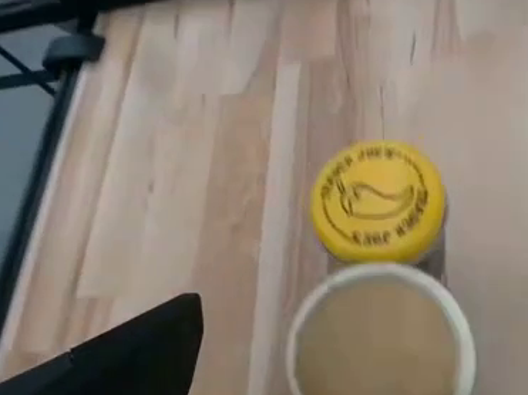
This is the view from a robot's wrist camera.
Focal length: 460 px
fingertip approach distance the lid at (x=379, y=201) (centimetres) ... 5.9
